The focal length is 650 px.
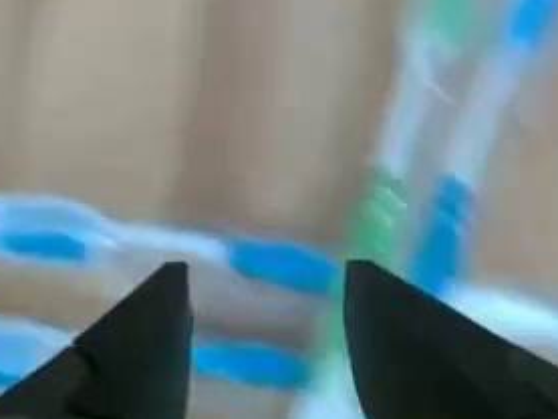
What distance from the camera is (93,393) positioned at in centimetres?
6.3

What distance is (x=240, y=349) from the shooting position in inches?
6.87

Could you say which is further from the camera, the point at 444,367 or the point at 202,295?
the point at 202,295

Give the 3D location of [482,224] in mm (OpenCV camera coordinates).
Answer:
(58, 4, 197)

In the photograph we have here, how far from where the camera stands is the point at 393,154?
0.186 m

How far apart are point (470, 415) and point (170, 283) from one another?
0.045 m

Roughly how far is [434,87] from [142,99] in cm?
8.3

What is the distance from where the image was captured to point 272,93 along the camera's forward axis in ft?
0.569

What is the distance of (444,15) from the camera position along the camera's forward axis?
18.8cm

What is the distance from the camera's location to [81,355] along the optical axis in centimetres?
7.1

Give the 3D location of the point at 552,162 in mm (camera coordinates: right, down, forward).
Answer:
(81, -14, 204)

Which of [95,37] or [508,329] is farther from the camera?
[508,329]

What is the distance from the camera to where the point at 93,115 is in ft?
0.520

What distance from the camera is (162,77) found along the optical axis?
163mm

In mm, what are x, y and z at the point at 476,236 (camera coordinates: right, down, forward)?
(56, 8, 196)

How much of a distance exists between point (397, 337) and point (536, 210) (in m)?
0.133

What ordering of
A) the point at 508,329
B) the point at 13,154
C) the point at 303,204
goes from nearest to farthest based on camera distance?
the point at 13,154 → the point at 303,204 → the point at 508,329

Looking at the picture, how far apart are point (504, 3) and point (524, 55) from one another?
0.054 feet

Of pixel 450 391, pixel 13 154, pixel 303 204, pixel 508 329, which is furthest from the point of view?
pixel 508 329

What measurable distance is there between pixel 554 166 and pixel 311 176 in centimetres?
7.8

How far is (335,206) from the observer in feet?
0.595

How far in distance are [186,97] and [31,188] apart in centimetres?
4.5

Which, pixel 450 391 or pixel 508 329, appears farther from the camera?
pixel 508 329
